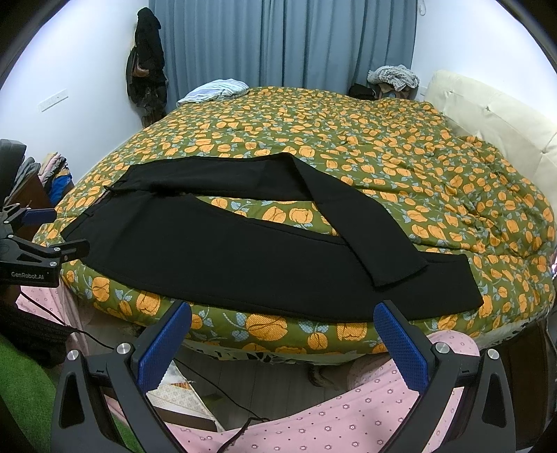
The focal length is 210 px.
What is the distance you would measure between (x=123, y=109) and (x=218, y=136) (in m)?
2.23

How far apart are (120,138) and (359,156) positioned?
2671 millimetres

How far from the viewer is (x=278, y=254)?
0.34 m

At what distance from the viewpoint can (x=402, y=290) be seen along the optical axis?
0.30 m

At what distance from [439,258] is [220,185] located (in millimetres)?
487

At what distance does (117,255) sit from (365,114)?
1.32 meters

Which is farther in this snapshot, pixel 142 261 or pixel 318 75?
pixel 318 75

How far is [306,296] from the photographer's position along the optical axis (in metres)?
0.29

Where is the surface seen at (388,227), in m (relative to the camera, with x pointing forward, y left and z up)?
(0.385, -0.210, 0.024)

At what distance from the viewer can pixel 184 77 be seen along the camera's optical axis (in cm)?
189.3

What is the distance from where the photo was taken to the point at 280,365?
63.0 cm

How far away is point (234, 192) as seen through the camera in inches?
17.55

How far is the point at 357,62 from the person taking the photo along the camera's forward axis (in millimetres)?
1688

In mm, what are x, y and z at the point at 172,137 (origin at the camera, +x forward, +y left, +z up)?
(708, 442, 411)

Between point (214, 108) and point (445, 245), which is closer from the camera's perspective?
point (445, 245)

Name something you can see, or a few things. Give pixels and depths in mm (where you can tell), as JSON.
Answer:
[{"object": "pants", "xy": [244, 258], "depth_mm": 332}, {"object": "cream headboard", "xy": [494, 115]}]

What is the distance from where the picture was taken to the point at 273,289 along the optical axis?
298mm
